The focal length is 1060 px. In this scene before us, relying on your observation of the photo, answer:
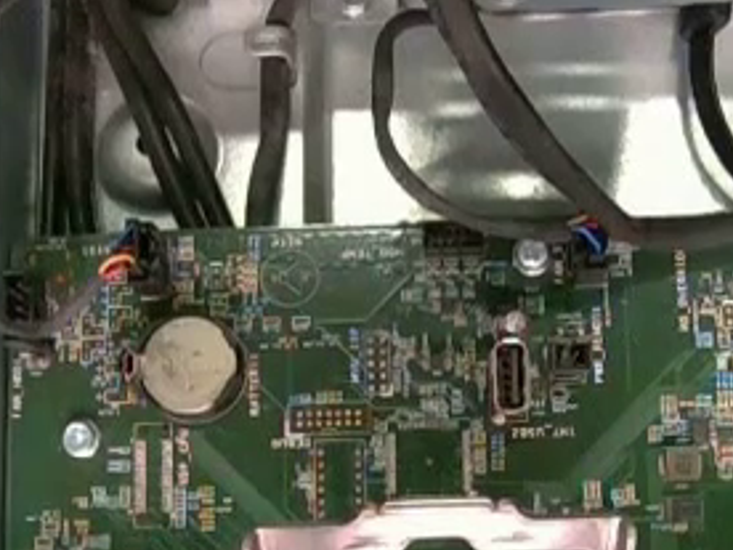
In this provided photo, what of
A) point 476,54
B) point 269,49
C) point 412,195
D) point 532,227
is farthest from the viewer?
point 269,49

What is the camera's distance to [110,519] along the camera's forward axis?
21.4cm

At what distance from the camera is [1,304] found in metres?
0.22

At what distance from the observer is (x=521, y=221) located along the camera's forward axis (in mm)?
207

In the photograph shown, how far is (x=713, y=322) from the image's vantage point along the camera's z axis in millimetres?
215

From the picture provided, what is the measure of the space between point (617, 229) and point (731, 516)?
6.2cm

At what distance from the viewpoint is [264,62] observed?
0.25 meters

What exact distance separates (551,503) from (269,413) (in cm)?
6.0

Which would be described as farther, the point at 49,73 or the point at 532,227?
the point at 49,73

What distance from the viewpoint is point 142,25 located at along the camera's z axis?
0.26 meters

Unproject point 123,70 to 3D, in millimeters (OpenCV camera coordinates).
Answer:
(-54, -45, 245)

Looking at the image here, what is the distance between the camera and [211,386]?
213mm

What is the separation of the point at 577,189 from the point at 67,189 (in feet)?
0.40

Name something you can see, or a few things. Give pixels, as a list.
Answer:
- cpu cover (436,532)

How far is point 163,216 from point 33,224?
1.12 inches

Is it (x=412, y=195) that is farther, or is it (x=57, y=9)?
(x=57, y=9)

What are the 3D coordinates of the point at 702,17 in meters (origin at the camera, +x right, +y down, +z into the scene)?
(0.073, -0.055, 0.235)

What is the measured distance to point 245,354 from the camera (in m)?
0.22
